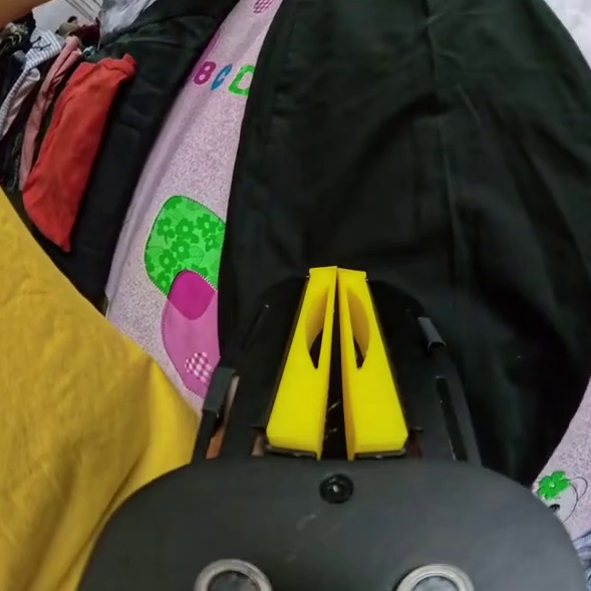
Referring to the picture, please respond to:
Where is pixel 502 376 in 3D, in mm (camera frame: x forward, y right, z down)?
(151, 134, 57)

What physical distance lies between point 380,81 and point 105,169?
0.400 meters

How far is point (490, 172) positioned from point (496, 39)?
0.440 feet

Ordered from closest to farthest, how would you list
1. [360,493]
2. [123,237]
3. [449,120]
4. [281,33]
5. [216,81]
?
[360,493], [449,120], [281,33], [216,81], [123,237]

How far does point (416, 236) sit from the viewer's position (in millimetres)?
187

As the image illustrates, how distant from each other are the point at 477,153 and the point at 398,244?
0.306 feet

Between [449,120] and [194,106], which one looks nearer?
[449,120]

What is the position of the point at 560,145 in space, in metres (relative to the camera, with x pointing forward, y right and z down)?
(0.123, 0.187, -0.103)

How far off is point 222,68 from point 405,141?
28.4 cm

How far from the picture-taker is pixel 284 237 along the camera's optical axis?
0.804 feet

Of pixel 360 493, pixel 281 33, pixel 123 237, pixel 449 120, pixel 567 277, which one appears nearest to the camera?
pixel 360 493

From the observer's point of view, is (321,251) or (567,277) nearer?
(567,277)

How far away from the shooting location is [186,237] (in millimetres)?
321

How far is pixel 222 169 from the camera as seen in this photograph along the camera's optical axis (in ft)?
0.956

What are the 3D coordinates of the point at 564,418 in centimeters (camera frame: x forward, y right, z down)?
(13.1, 18.6, 9.5)

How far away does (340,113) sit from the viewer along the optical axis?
0.209 meters

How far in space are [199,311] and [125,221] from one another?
22.9cm

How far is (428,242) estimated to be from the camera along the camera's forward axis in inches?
7.18

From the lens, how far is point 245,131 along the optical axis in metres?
0.258

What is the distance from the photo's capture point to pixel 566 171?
12.3 centimetres

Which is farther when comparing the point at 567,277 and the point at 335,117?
the point at 335,117

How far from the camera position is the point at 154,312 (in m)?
0.358

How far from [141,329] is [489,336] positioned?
406mm
